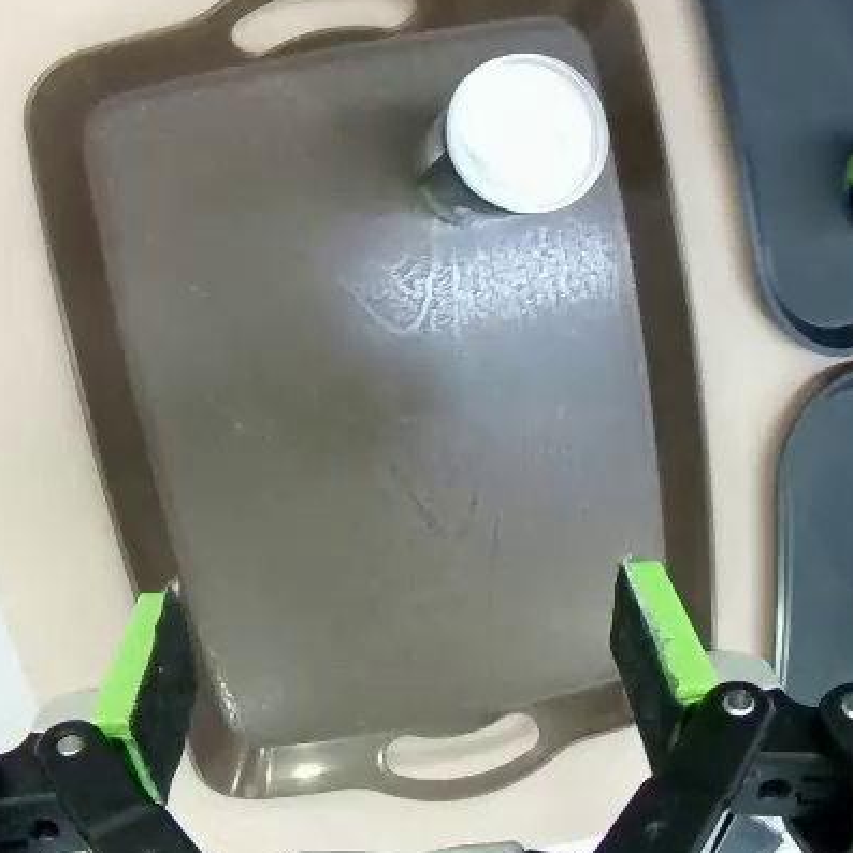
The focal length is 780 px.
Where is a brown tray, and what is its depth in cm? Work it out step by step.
Position in the image: (392, 430)
Opposite edges: (95, 439), (687, 320)
Apparent size = √((687 − 95)² + (439 − 320)²) = 604 px
Real size ≈ 28.7 cm
Depth = focal length × real size ÷ apparent size = 780 × 28.7 ÷ 604 = 37.1 cm
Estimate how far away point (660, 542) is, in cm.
38.4
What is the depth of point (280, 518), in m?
0.376
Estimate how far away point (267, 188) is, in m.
0.352
